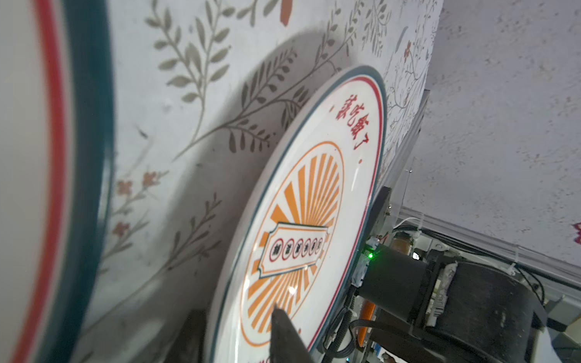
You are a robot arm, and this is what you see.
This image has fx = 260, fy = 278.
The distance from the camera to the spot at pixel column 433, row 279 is 28.8 cm.
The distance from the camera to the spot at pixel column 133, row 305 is 6.7 cm.
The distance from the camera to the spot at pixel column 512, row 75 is 43.9 cm.
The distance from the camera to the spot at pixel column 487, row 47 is 42.9 cm.
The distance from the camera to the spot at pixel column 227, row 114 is 7.9 cm.
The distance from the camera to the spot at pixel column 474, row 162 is 54.3 cm.
